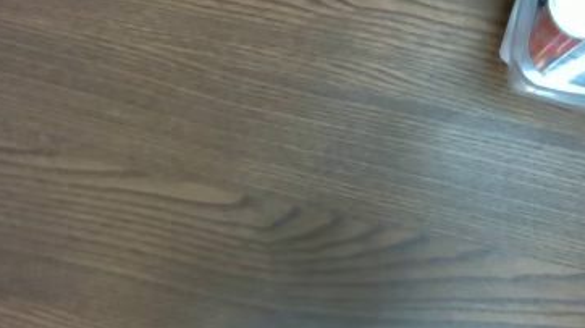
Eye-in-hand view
The camera's distance to pixel x=556, y=172 comes out to 346 millimetres.
Pixel x=556, y=172 lies at a distance from pixel x=228, y=186 of about 238 millimetres.
The distance between the lens and pixel x=228, y=186 is 401 millimetres.
Of the two, pixel x=409, y=94 and pixel x=20, y=120, the farther is pixel x=20, y=120.
